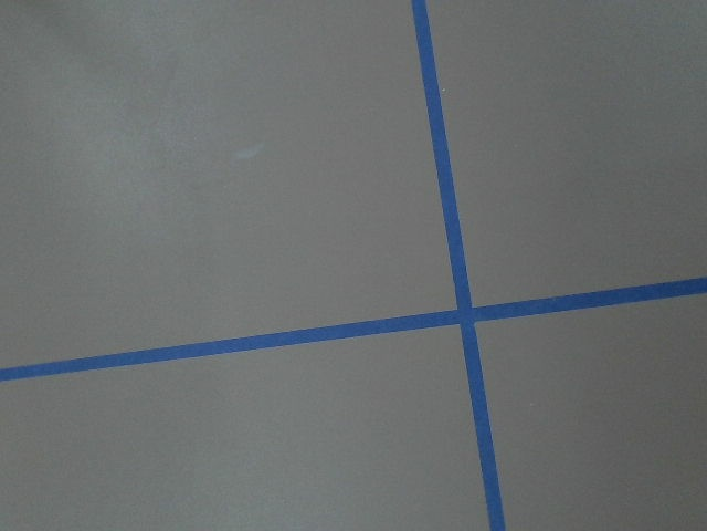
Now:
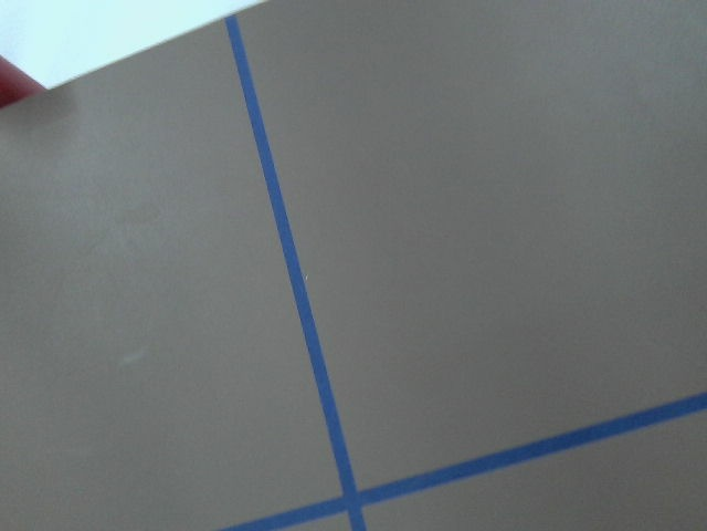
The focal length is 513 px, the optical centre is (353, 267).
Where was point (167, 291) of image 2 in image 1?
[287, 86]
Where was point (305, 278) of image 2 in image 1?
[441, 85]
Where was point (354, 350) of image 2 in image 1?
[487, 167]
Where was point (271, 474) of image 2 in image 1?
[384, 282]
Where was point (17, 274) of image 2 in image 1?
[124, 55]
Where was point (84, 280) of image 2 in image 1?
[197, 67]
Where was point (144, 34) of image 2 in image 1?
out of view
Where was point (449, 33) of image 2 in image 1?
out of view
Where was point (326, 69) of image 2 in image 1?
out of view
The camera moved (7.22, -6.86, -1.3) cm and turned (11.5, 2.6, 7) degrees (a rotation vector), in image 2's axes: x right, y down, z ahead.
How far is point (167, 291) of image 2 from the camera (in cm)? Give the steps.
Same point in image 1: (287, 86)
Lens distortion: small
Corrected for the turn = (287, 86) rotated by (-11.5, -2.6, -7) degrees = (252, 205)
Shift in y = 205 - 291 = -86 px
Pixels from centre = 205 - 267 = -62 px
Depth = (focal length · move down - pixels from centre · move ahead) / shift = (513 · (-6.86) - (-62) · (-1.3)) / (-86) = (-3519.18 - 80.6) / (-86) = -3599.78 / (-86) = 41.9 cm
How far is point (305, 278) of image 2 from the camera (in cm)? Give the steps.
Same point in image 1: (441, 85)
Lens distortion: small
Corrected for the turn = (441, 85) rotated by (-11.5, -2.6, -7) degrees = (398, 188)
Shift in x = 398 - 305 = 93 px
Pixels from centre = 398 - 353 = 45 px
Depth = (focal length · move right - pixels from centre · move ahead) / shift = (513 · 7.22 - 45 · (-1.3)) / 93 = (3703.86 - (-58.5)) / 93 = 3762.36 / 93 = 40.5 cm
